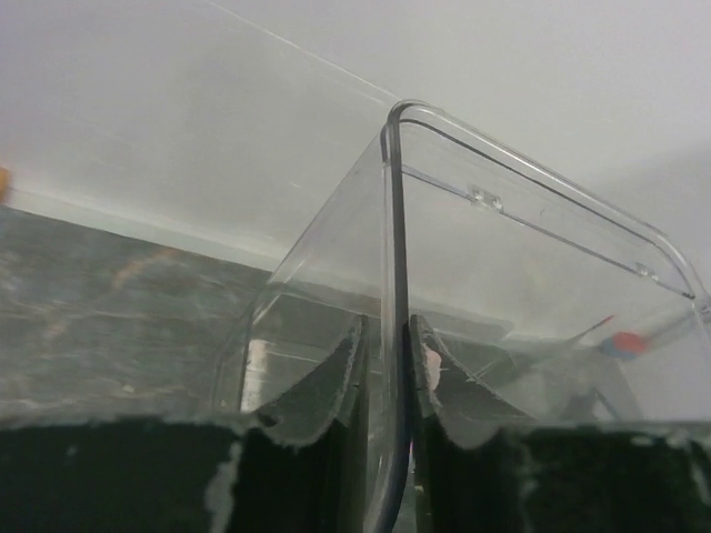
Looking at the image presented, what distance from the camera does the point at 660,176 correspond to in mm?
513

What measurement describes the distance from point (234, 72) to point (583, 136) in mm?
332

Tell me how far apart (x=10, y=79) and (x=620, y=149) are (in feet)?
1.781

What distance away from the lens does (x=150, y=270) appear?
47.4 cm

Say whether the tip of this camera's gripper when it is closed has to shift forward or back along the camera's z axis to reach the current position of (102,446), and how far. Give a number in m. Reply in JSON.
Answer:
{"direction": "back", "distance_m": 0.114}

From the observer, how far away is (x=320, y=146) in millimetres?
452

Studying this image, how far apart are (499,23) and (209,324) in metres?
0.367

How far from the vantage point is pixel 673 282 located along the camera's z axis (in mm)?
282

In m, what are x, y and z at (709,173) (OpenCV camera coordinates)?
(0.406, -0.107, 0.514)

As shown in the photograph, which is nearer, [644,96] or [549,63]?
[549,63]

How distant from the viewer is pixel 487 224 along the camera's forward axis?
25.1 centimetres

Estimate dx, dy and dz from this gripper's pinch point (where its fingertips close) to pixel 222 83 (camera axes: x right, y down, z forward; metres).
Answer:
(-0.117, -0.166, 0.245)

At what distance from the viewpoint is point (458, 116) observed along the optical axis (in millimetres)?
433

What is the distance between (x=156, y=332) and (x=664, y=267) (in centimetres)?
40.7

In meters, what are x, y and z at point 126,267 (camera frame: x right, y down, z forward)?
(-0.212, 0.000, 0.463)

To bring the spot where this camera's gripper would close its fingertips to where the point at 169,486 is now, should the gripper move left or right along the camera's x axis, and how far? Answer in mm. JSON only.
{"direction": "left", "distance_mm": 23}

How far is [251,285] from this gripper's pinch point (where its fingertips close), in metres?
0.392

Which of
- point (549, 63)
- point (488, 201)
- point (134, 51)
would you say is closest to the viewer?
point (488, 201)

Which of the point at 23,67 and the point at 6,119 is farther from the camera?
the point at 6,119

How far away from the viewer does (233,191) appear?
49.0cm

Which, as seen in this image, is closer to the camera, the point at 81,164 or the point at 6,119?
the point at 6,119

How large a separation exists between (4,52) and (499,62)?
37.2cm

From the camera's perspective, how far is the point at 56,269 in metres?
0.431

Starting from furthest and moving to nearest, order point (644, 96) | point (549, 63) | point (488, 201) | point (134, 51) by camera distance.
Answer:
point (644, 96) > point (549, 63) > point (134, 51) > point (488, 201)

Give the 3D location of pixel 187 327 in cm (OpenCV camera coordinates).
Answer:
(-15.5, 5.6, 46.0)

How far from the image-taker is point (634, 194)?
0.535 meters

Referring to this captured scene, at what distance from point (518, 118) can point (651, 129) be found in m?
0.147
